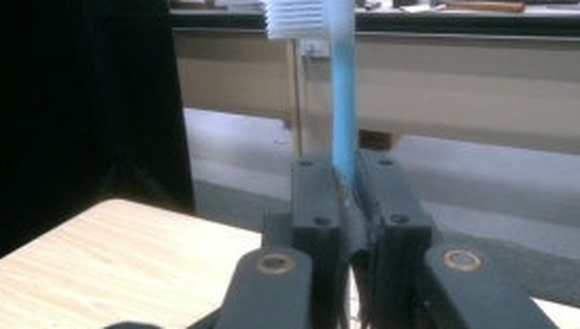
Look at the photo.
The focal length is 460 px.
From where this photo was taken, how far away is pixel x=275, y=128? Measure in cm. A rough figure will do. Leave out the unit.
275
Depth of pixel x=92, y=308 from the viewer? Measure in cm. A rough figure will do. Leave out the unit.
44
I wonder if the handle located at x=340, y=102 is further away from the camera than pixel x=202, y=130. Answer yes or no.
no
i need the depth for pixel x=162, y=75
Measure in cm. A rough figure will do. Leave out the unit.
140
